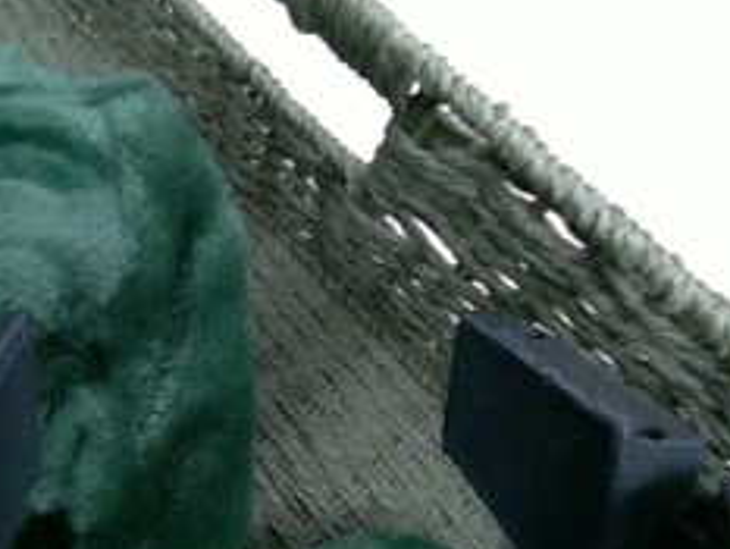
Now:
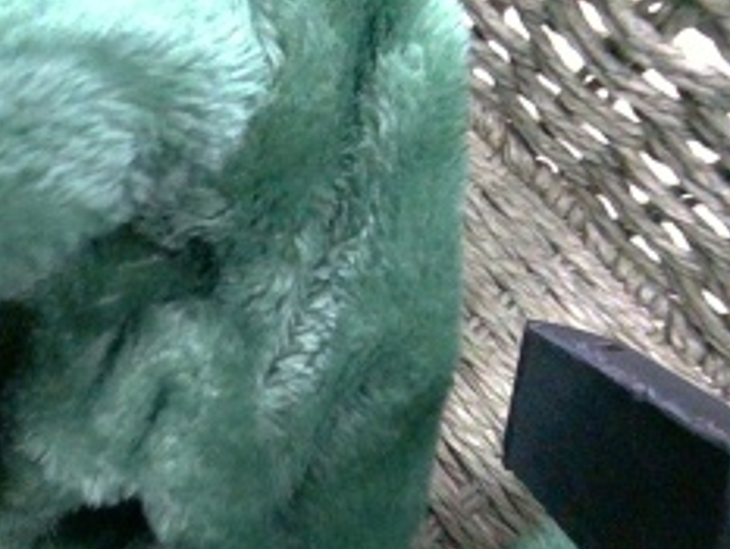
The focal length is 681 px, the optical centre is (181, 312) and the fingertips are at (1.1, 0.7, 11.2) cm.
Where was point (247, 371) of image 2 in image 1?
[128, 422]
